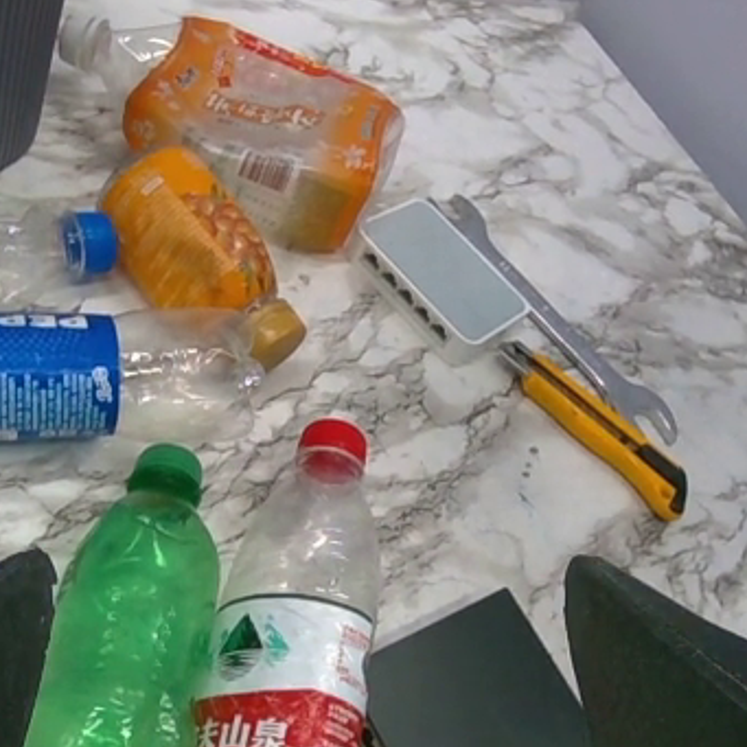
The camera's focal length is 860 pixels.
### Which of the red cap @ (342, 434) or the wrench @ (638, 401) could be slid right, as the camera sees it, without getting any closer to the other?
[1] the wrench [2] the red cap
1

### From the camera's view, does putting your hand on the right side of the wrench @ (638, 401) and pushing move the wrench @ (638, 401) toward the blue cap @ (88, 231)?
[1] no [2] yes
2

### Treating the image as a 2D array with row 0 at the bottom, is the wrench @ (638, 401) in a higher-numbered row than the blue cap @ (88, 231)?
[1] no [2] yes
1

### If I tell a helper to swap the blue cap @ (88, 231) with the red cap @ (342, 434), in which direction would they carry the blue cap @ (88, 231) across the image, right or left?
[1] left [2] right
2

